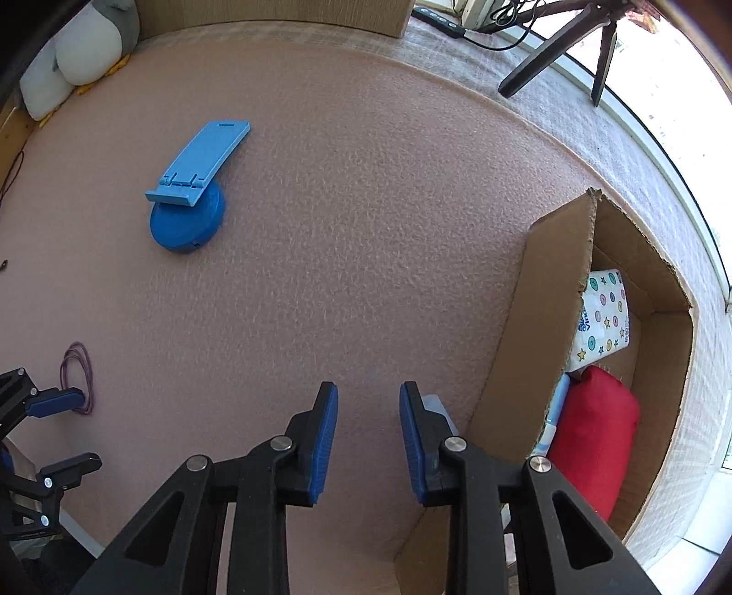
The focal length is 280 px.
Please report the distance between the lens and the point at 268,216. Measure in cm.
It's 14.6 cm away.

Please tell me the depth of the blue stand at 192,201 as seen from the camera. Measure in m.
The blue stand at 192,201 sits about 0.120 m away.

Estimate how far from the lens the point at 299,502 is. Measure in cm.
The camera is 6.7 cm from the point at 299,502.

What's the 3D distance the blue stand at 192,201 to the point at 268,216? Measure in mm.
About 45 mm.

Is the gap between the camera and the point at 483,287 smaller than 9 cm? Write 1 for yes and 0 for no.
0

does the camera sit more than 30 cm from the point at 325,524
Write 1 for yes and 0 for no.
0

